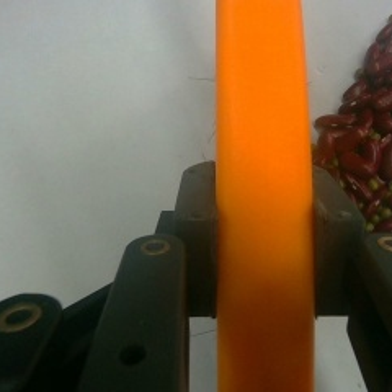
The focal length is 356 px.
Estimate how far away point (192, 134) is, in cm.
16.5
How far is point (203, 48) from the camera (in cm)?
17.3
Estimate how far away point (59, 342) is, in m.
0.059
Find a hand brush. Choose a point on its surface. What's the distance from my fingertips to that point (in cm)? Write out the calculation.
Where the fingertips would meet: pixel (254, 216), depth ≈ 11.2 cm
Hand brush: pixel (265, 123), depth ≈ 7.9 cm
Forward = object depth - fingertip depth = 7.9 - 11.2 = -3.3 cm
Right of the fingertips ≈ 0.0 cm
Down from the fingertips ≈ -2.3 cm
Distance = √(forward² + right² + down²) = √((-3.3)² + 0.0² + (-2.3)²) = 4.0 cm
